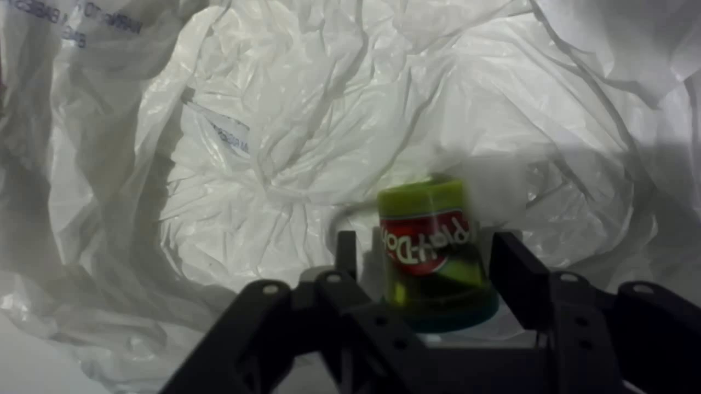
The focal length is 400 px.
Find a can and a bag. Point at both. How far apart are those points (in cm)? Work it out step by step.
Can: at (430, 246), depth ~ 15.3 cm
Bag: at (285, 126), depth ~ 18.9 cm
Gap across the image ~ 8.1 cm
Depth gap = 18.9 - 15.3 = 3.6 cm
Distance = sqrt(gap across the image**2 + depth gap**2) = sqrt(8.1**2 + 3.6**2) = 8.9 cm
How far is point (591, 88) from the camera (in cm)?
15.6
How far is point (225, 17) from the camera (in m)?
0.188
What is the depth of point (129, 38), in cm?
17.6
